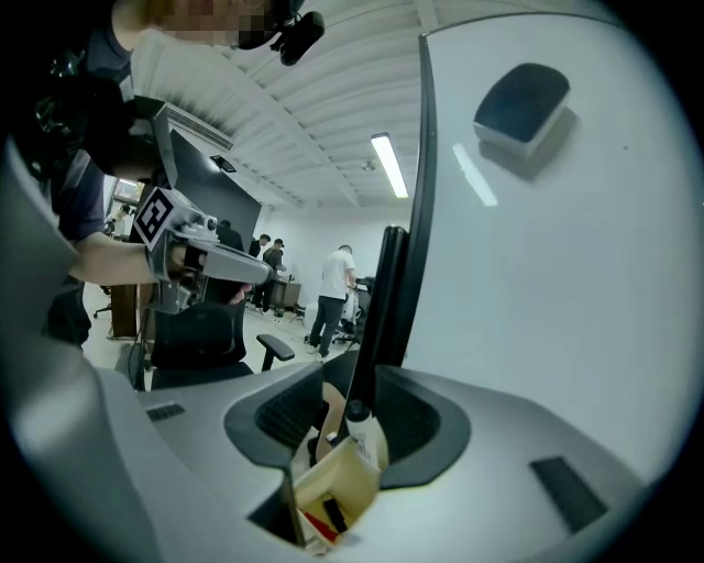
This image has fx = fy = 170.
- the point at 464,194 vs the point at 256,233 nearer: the point at 464,194
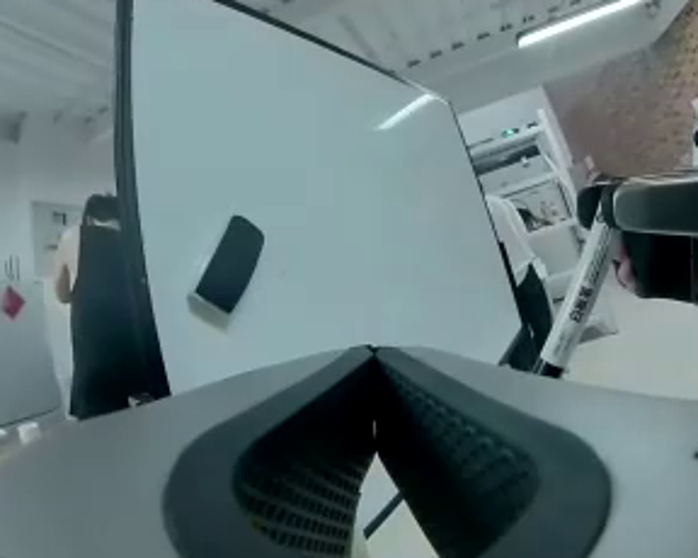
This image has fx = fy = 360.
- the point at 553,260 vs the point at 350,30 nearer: the point at 350,30
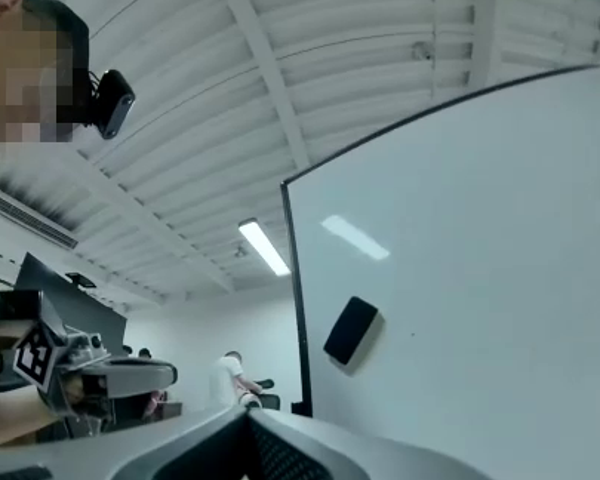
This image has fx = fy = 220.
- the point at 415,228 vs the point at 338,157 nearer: the point at 415,228
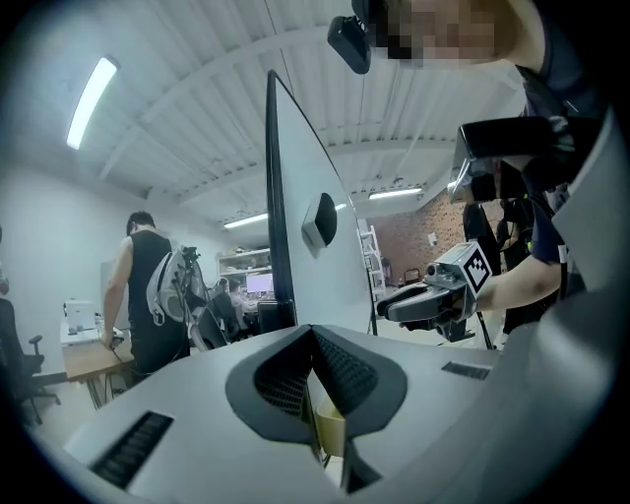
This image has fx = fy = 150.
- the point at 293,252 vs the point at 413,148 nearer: the point at 293,252
